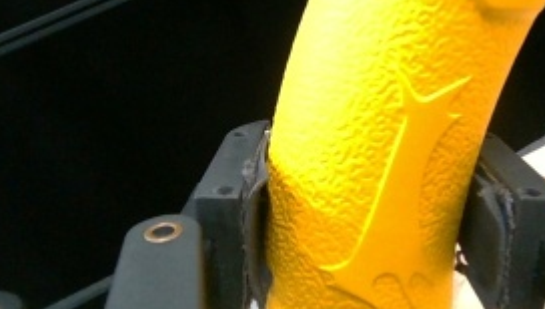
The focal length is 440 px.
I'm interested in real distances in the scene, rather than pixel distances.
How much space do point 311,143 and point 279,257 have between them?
2.6 cm

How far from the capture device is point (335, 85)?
7.4 centimetres

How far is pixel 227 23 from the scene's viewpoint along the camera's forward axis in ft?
3.54

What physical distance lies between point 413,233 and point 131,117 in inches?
44.80

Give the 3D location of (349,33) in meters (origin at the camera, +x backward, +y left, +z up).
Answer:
(-0.071, -0.013, 0.020)

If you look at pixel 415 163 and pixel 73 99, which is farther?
pixel 73 99

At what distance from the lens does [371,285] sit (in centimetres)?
8.1

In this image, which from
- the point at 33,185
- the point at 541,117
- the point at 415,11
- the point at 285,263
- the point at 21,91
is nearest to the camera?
the point at 415,11

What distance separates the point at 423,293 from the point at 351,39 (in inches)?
2.01

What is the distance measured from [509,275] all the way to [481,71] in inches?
1.46

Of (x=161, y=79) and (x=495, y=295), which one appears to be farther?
(x=161, y=79)

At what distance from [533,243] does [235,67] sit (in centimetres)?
108.7

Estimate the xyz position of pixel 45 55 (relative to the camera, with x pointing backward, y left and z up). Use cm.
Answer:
(-106.6, 52.6, 23.3)

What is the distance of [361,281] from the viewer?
0.267ft

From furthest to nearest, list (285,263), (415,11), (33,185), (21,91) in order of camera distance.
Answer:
(33,185)
(21,91)
(285,263)
(415,11)

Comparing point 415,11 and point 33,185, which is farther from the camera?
point 33,185

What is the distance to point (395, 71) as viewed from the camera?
0.227 ft

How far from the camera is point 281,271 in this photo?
8.9cm

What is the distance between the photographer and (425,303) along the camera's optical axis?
0.277 ft

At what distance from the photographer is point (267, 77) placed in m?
1.14

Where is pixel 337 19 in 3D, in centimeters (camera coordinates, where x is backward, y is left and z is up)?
(-7.2, -1.1, 2.3)

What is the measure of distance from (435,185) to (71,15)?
109.5cm

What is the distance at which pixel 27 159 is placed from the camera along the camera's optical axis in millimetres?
1161
